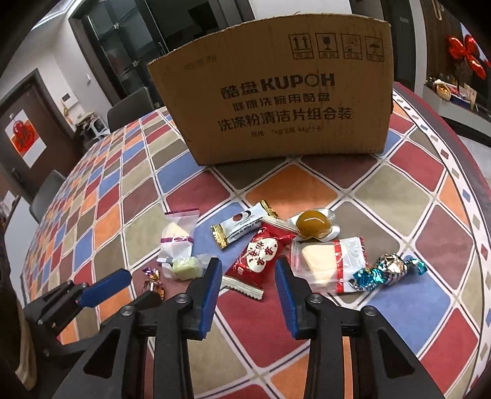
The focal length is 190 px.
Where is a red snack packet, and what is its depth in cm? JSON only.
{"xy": [244, 276], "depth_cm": 12.8}
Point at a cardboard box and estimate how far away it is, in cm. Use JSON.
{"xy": [294, 85], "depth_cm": 13.2}
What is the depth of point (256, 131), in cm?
18.0
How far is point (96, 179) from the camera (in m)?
0.385
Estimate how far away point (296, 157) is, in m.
0.205
